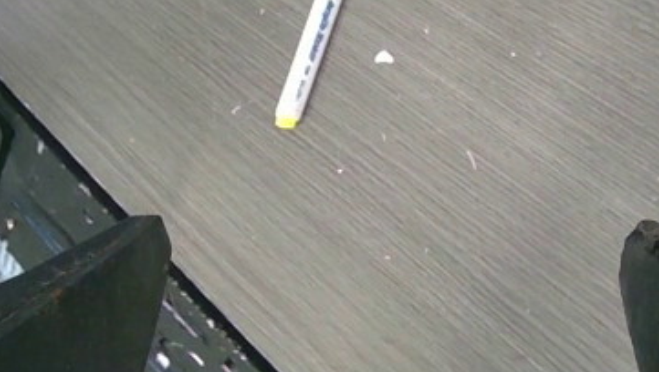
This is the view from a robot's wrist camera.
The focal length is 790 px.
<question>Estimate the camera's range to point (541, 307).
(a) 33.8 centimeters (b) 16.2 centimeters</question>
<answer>a</answer>
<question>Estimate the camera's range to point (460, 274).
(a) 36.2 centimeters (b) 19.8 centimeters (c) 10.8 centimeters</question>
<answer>a</answer>
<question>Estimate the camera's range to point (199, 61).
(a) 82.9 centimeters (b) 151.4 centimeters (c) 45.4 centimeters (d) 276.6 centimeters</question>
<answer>c</answer>
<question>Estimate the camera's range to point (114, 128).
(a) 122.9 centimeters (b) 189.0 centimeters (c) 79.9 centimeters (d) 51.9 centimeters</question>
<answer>d</answer>
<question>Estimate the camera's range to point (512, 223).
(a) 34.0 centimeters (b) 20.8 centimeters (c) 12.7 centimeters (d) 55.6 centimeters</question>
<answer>a</answer>
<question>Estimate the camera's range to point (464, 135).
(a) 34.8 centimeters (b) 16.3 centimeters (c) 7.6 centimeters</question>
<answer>a</answer>
